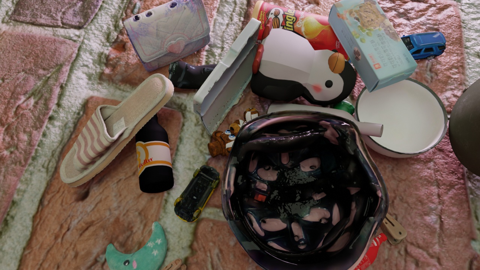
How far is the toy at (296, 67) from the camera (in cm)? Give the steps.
Opposite edges: (257, 47), (350, 93)
Actual size ≈ 19.4 cm
Size in pixels = √((350 − 257)² + (93 − 47)²) = 104 px
Focal length ≈ 340 px
Distance = focal length × actual size / size in pixels = 340 × 19.4 / 104 = 63.4 cm
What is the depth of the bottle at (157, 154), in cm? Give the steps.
Opposite edges: (153, 115), (161, 192)
Actual size ≈ 14.3 cm
Size in pixels = √((161 − 153)² + (192 − 115)²) = 77 px
Distance = focal length × actual size / size in pixels = 340 × 14.3 / 77 = 63.1 cm
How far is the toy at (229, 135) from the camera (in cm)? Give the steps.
Opposite edges: (249, 108), (212, 157)
Actual size ≈ 11.2 cm
Size in pixels = √((249 − 212)² + (157 − 108)²) = 61 px
Distance = focal length × actual size / size in pixels = 340 × 11.2 / 61 = 62.4 cm
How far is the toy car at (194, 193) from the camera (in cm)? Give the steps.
Opposite edges: (212, 167), (180, 219)
Actual size ≈ 10.7 cm
Size in pixels = √((212 − 180)² + (219 − 167)²) = 61 px
Distance = focal length × actual size / size in pixels = 340 × 10.7 / 61 = 59.6 cm
